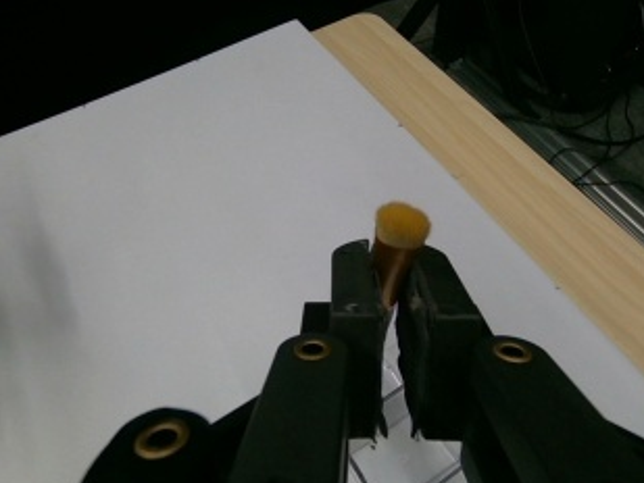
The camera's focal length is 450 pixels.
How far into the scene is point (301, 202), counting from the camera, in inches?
15in

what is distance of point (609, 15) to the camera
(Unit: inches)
46in

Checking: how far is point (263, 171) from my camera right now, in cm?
40cm

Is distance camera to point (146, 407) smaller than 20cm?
no

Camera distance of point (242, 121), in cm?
44cm

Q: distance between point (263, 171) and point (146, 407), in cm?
21cm

